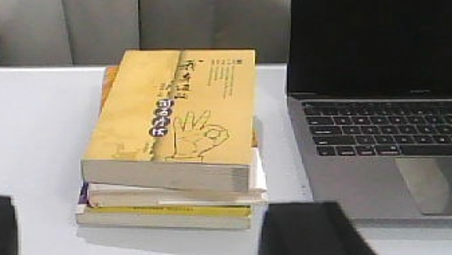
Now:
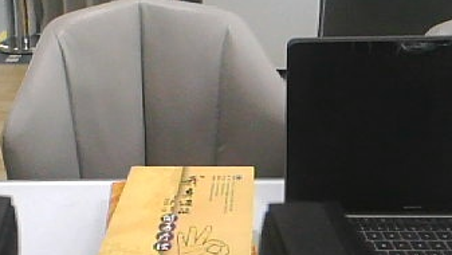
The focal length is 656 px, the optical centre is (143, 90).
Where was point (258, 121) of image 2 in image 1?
[259, 5]
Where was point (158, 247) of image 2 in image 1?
[154, 132]
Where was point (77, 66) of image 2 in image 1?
out of view
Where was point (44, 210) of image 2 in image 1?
[35, 95]
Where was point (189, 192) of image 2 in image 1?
[187, 77]
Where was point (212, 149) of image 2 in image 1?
[211, 33]
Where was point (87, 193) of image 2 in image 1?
[80, 79]
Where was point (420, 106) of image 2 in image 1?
out of view
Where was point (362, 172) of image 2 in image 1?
[370, 55]
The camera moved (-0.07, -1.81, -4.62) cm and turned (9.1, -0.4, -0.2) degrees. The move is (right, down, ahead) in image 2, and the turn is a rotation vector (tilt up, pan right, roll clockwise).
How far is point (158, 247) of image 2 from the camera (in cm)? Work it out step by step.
In image 1: (154, 132)
Lens distortion: small
Without the rotation = (154, 132) rotated by (-9.1, 0.4, 0.2) degrees = (159, 239)
Parallax in y = 239 - 247 = -8 px, too small to triangulate
Depth ≈ 62.7 cm
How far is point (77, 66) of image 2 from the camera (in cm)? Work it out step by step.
In image 1: out of view, so can't triangulate
Depth ≈ 111.0 cm
